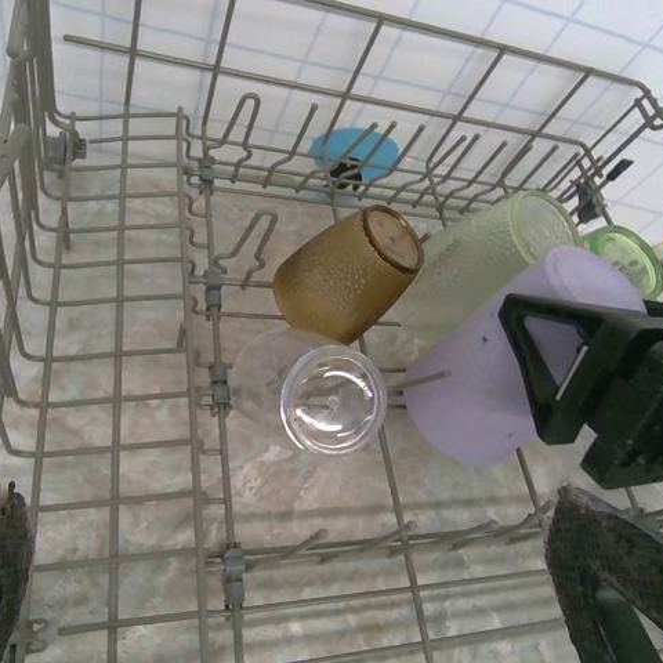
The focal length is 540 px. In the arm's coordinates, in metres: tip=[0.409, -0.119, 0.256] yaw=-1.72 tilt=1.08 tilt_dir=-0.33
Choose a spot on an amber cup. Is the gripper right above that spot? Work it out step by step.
Amber cup: at (348, 275)
Where the gripper would land: (147, 628)
Offset right in the picture ≈ 0.081 m
Offset up in the picture ≈ 0.178 m
Picture right, in the arm's axes = (cos(yaw), sin(yaw)) = (cos(-1.72), sin(-1.72)) = (-0.149, -0.989)
Picture up, in the arm's axes = (-sin(yaw), cos(yaw)) = (0.989, -0.149)
Move = offset right × picture right + offset up × picture up = 0.081 × (-0.149, -0.989) + 0.178 × (0.989, -0.149) = (0.164, -0.107) m
Target = tip + move = (0.409, -0.119) + (0.164, -0.107) = (0.573, -0.226) m
Length of the move = √(0.164² + (-0.107)²) = 0.196 m
Lined up (within 0.02 m)? 0.196 ≥ 0.02, so no
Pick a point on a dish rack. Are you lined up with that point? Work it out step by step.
Dish rack: at (115, 282)
Where the gripper would land: (147, 628)
Offset right in the picture ≈ -0.054 m
Offset up in the picture ≈ 0.224 m
Picture right, in the arm's axes = (cos(yaw), sin(yaw)) = (cos(-1.72), sin(-1.72)) = (-0.149, -0.989)
Picture up, in the arm's axes = (-sin(yaw), cos(yaw)) = (0.989, -0.149)
Move = offset right × picture right + offset up × picture up = -0.054 × (-0.149, -0.989) + 0.224 × (0.989, -0.149) = (0.230, 0.020) m
Target = tip + move = (0.409, -0.119) + (0.230, 0.020) = (0.639, -0.099) m
Length of the move = √(0.230² + 0.020²) = 0.231 m
Lined up (within 0.02 m)? 0.231 ≥ 0.02, so no
